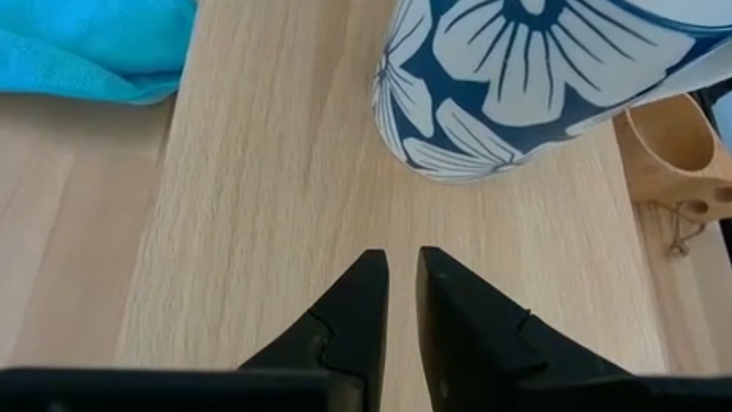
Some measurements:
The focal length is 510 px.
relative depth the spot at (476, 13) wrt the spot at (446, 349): 2.0 inches
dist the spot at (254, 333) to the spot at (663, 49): 5.3 inches
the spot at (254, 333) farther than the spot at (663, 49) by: 1.7 inches
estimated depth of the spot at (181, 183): 6.7 inches
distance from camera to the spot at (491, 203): 8.3 inches
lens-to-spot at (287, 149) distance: 7.4 inches
